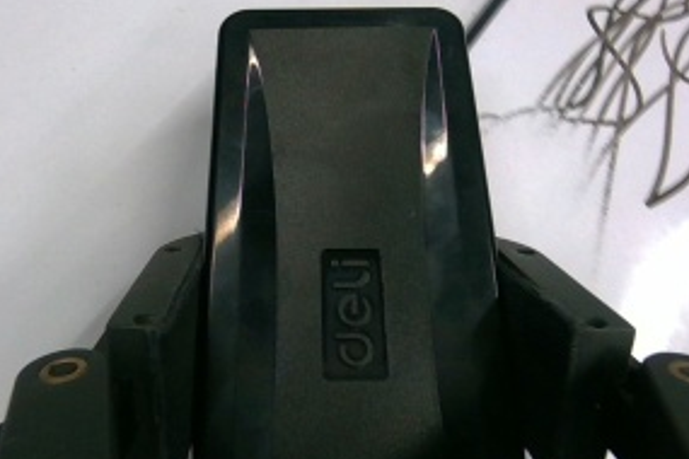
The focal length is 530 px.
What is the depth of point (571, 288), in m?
0.074
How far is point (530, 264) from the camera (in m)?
0.083
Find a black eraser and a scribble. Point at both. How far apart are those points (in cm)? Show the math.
Black eraser: at (342, 252), depth ≈ 8.1 cm
Scribble: at (673, 61), depth ≈ 14.2 cm
Offset in the image plane ≈ 10.8 cm
Depth offset = 14.2 − 8.1 = 6.1 cm
Total distance = √(offset in the image plane² + depth offset²) = √(10.8² + 6.1²) = 12.4 cm
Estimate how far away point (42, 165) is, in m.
0.137
